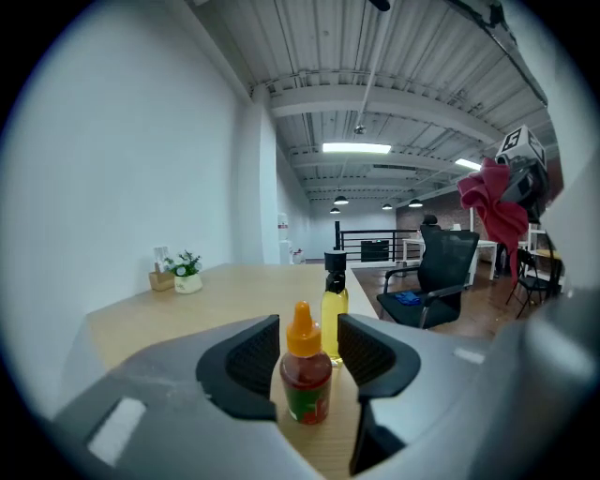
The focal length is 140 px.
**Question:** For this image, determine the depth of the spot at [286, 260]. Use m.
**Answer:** Maybe 2.189 meters.

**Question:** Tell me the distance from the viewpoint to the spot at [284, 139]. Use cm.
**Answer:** 259.4 centimeters.

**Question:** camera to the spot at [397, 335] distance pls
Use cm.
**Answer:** 6.0 centimeters or so.

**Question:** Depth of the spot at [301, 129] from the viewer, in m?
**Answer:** About 2.317 meters.

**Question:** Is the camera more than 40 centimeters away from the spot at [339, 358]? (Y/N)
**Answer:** N

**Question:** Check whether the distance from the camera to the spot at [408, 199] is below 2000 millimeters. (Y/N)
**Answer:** N

